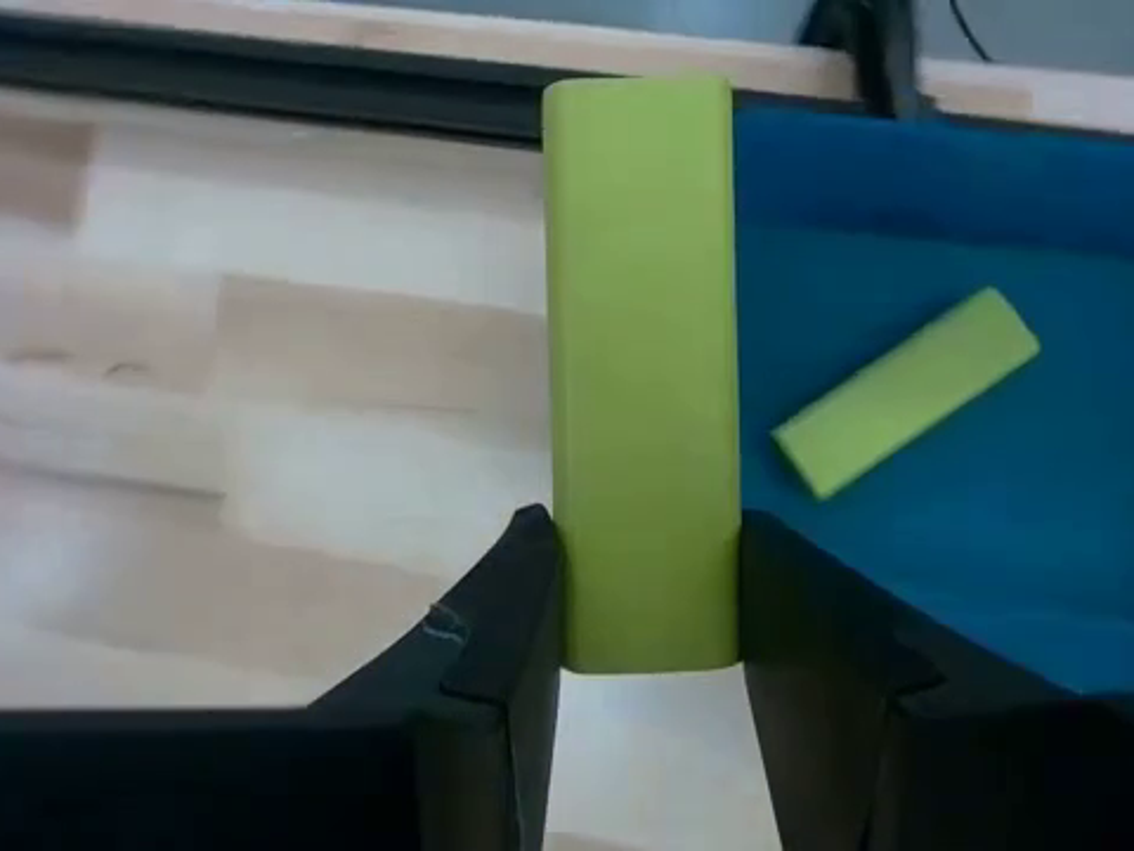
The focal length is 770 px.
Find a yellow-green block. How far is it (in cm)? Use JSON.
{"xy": [641, 355], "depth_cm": 9.6}
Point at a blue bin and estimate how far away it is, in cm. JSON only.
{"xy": [1064, 544], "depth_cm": 22.8}
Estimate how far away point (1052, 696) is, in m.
0.060
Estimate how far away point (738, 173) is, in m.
0.201
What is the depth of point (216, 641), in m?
0.257
